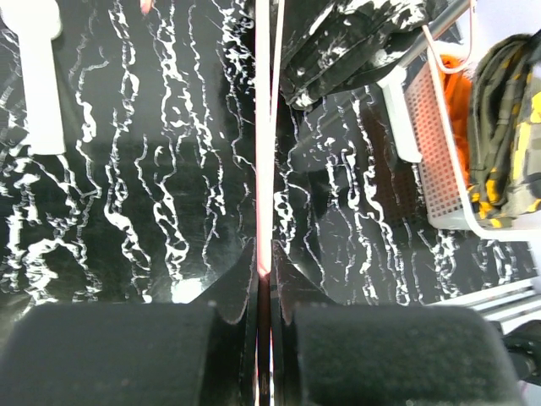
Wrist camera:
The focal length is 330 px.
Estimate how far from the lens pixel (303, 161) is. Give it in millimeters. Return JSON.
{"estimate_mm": 514}
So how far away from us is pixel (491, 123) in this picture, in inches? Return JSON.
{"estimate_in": 18.2}
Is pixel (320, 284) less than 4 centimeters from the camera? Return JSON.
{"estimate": false}
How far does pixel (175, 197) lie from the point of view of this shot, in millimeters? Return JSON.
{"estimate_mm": 420}
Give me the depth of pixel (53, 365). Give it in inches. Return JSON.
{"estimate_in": 1.2}
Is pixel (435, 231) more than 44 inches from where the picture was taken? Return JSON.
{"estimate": false}
